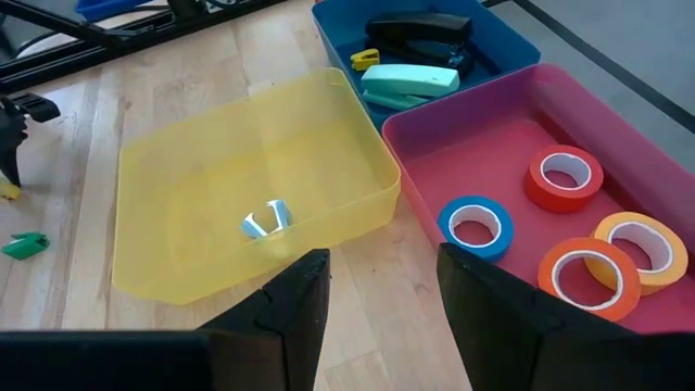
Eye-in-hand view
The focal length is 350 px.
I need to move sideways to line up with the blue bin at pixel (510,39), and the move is 166 millimeters to the right.
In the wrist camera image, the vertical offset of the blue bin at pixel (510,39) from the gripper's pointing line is 84 millimeters up.
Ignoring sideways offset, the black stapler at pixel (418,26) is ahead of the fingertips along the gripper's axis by 380 millimeters.
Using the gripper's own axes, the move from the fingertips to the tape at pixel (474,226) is 105 millimeters to the right, 82 millimeters down and 200 millimeters forward.
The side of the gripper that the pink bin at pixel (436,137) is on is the right.
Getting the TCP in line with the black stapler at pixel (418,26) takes 74 millimeters to the right and 102 millimeters up.
